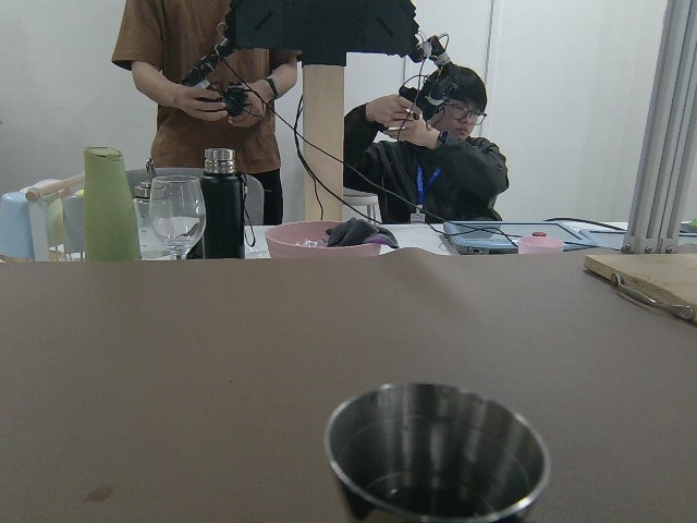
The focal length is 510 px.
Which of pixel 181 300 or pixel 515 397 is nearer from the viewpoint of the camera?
pixel 515 397

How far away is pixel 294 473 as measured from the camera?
0.883 ft

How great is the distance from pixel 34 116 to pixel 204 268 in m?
2.157

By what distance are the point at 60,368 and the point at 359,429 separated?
0.328 metres

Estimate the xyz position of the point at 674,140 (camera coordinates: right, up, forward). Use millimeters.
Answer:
(426, 163, 661)

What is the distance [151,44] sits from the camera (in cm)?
143.9

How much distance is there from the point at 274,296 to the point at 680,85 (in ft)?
1.880

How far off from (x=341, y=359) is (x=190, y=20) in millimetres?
1367

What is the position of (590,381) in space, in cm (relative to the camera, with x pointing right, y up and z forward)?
(17.6, -8.6, 37.0)

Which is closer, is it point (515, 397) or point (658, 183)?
point (515, 397)

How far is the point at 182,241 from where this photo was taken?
71.2cm

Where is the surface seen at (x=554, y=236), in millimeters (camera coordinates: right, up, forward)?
(467, 63, 1151)

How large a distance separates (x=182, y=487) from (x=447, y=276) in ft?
1.354

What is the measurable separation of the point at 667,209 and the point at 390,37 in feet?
2.438

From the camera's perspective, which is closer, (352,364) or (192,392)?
(192,392)

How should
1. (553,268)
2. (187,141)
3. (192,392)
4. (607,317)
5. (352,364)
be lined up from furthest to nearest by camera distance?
(187,141), (553,268), (607,317), (352,364), (192,392)

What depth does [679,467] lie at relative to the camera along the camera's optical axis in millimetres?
280

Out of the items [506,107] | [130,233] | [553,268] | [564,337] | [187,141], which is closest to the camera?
[564,337]

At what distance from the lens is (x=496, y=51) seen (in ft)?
8.364

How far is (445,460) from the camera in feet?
0.419

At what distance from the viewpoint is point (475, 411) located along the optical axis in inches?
4.86

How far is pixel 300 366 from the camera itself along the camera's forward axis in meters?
0.383

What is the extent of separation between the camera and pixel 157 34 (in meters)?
1.444
